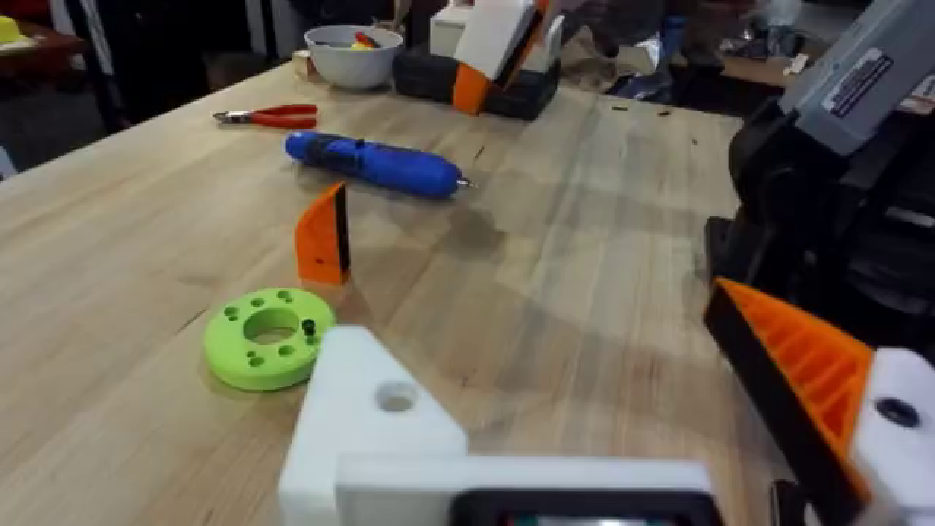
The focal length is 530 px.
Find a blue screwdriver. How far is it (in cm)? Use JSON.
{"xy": [373, 162], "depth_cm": 57.1}
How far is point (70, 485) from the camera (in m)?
0.292
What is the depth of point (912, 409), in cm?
14.2
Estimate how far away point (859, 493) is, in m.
0.130
